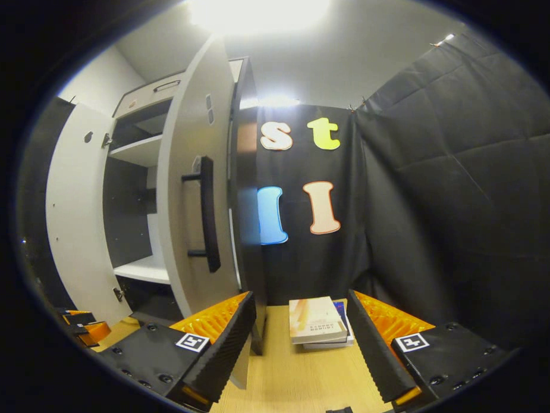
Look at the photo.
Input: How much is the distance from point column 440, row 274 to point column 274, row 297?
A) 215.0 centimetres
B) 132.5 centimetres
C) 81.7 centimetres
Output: C
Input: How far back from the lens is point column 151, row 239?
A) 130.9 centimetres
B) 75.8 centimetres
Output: B
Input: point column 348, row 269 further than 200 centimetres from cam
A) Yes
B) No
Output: B
